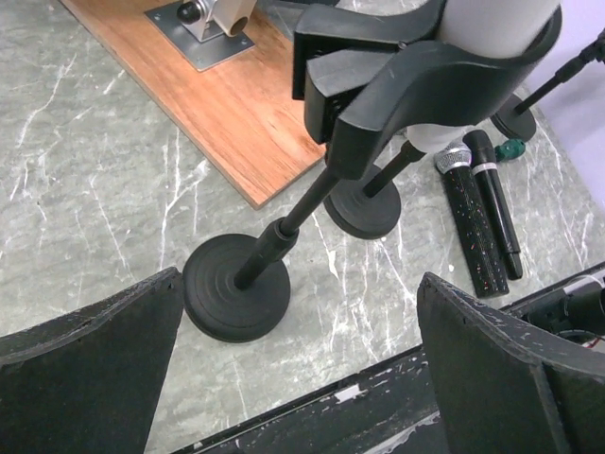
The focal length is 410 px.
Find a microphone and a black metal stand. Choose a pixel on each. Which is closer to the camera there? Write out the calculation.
Microphone: pixel (452, 160), depth ≈ 58.0 cm
Black metal stand: pixel (363, 202), depth ≈ 50.8 cm
Depths: 50.8 < 58.0
Closer: black metal stand
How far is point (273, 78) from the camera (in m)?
0.533
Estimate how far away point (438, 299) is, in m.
0.123
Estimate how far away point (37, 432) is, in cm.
7.1
